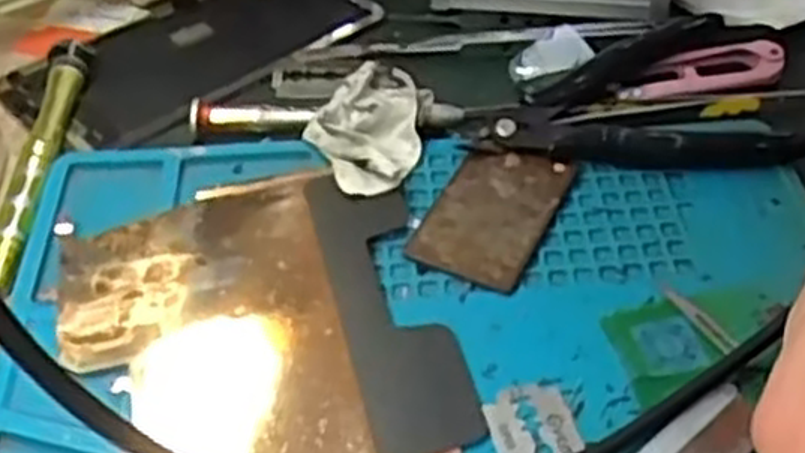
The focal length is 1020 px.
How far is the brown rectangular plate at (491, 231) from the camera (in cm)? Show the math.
Edge pixels: (533, 154), (463, 281)
Real span ≈ 4.7 cm
Span in pixels = √((533 - 463)² + (281 - 154)²) = 145 px
Depth = focal length × real span / span in pixels = 1020 × 4.7 / 145 = 33.1 cm
